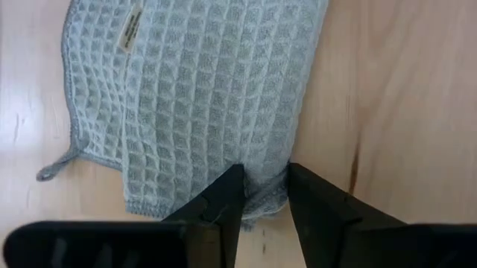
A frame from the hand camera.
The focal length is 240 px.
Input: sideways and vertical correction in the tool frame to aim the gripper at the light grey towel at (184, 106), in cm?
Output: Left by 3.7 cm, up by 2.9 cm.
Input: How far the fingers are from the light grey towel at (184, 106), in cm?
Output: 5.0 cm.
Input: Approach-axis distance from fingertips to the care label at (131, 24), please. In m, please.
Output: 0.042 m.
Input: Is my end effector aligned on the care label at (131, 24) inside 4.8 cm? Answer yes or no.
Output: No.
